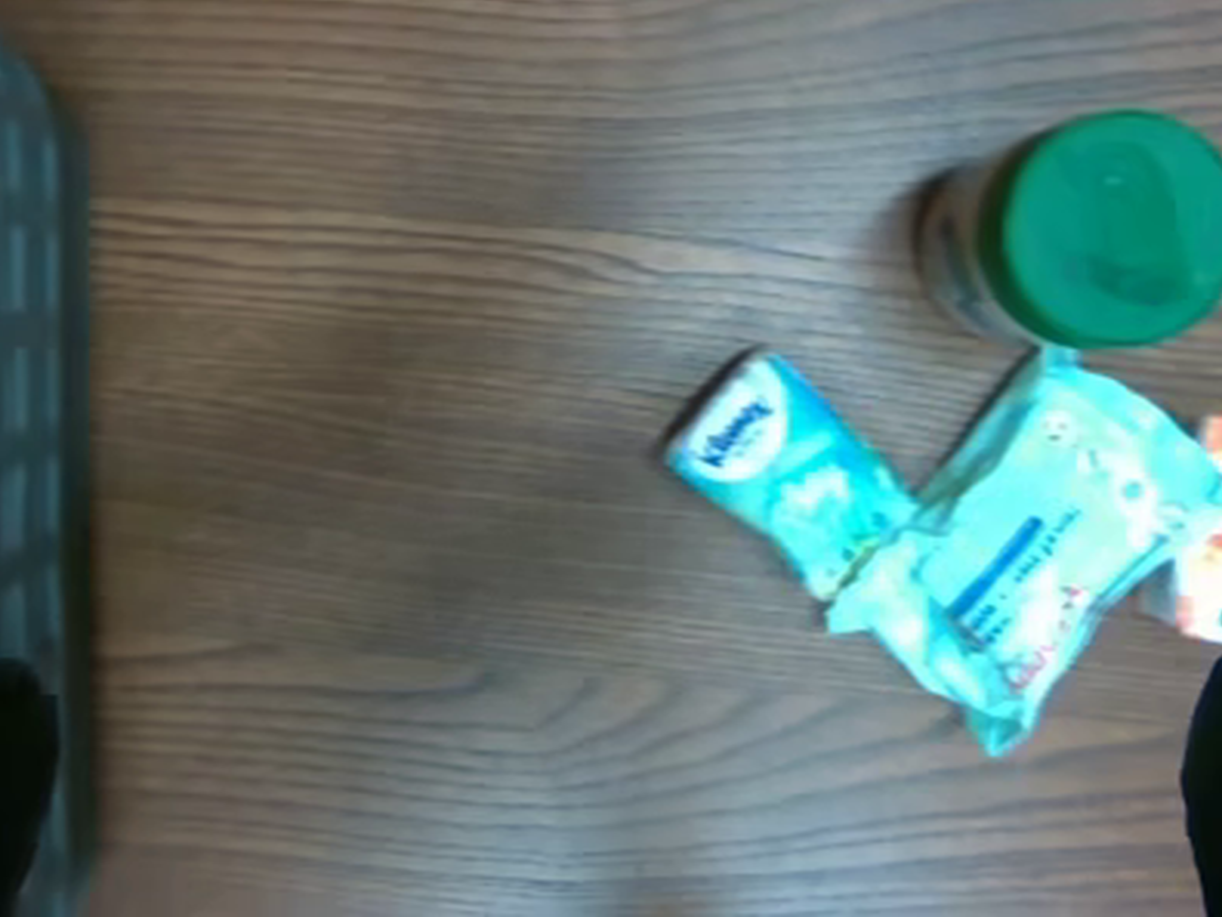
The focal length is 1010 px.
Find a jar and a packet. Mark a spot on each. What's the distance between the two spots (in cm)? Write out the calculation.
Jar: pixel (1081, 233), depth ≈ 27.0 cm
Packet: pixel (763, 449), depth ≈ 32.9 cm
Gap in the image plane ≈ 9.9 cm
Depth gap = 32.9 - 27.0 = 5.9 cm
Distance = √(gap in the image plane² + depth gap²) = √(9.9² + 5.9²) = 11.5 cm
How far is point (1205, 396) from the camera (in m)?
0.35
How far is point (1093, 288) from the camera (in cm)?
27.1
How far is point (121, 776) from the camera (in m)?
0.38
